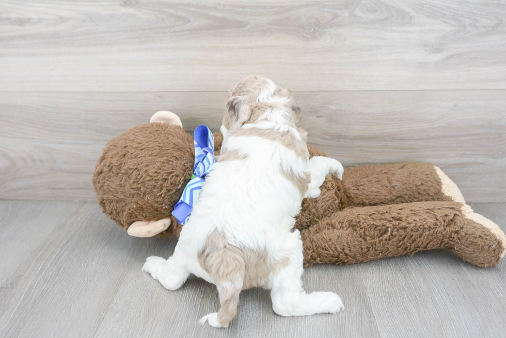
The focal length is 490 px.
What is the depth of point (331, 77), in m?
0.67
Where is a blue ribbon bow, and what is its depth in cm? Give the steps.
Pixel: (198, 172)
Edge pixels: (181, 223), (209, 129)
Apparent span = sqrt((209 - 181)^2 + (223 - 129)^2) = 98 px
Real span ≈ 11.5 cm
Depth = focal length * real span / apparent span = 490 * 11.5 / 98 = 57.5 cm
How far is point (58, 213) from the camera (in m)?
0.74
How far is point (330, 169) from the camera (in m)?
0.63
